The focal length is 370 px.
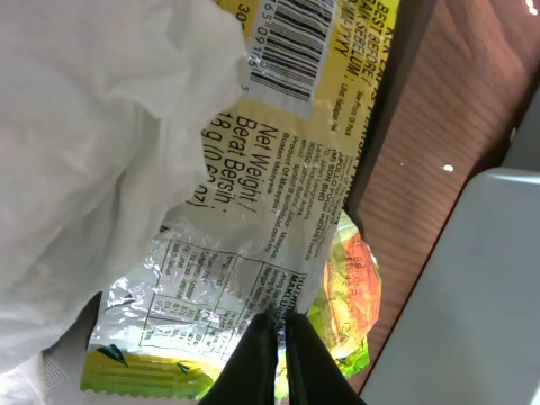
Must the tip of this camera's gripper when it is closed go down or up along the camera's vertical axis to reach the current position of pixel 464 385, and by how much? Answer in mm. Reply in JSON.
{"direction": "down", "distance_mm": 37}

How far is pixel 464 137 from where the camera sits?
0.519 ft

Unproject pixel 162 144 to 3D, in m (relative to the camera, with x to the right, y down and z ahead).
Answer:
(-0.019, -0.010, 0.067)

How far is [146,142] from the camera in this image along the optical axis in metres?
0.066

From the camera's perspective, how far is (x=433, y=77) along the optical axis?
0.454 ft

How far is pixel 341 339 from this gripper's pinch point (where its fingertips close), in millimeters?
25

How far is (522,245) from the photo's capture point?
14.0cm

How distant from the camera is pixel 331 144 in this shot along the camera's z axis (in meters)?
0.084

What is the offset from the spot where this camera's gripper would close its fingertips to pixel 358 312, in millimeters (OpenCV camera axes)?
(25, 0, 17)

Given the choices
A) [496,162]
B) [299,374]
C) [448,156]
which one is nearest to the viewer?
[299,374]

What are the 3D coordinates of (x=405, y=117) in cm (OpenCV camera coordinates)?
(5.1, -3.2, 13.6)

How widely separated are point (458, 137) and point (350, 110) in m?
0.096

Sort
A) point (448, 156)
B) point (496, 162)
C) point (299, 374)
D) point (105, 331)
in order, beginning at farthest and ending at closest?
point (496, 162) → point (448, 156) → point (105, 331) → point (299, 374)

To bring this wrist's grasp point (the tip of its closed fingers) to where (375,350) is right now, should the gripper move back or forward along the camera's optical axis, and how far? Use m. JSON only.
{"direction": "forward", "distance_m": 0.070}

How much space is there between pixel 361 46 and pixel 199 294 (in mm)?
68

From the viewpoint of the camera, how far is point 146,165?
0.222 feet

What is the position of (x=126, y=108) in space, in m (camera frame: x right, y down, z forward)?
(-0.024, -0.015, 0.061)

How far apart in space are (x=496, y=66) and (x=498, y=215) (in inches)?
2.59

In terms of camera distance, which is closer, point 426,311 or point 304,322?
point 304,322

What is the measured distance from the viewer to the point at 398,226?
0.496ft

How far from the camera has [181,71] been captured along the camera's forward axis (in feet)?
0.209

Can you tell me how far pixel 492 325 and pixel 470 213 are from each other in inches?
1.91

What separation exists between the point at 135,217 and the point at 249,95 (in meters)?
0.033

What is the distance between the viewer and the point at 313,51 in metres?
0.078

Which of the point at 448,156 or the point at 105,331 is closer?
the point at 105,331

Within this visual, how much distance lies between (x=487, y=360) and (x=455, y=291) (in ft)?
0.093
